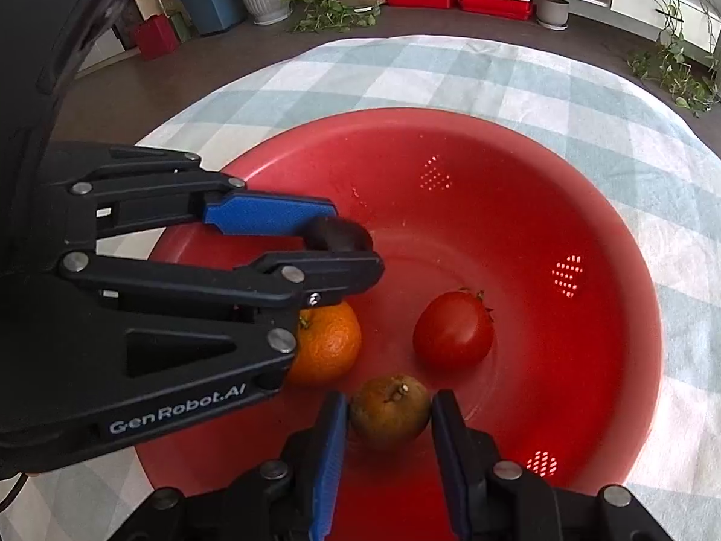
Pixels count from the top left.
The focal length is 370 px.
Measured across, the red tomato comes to 32 mm.
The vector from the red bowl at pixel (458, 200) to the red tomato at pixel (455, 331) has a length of 70 mm.
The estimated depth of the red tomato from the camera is 139 mm.
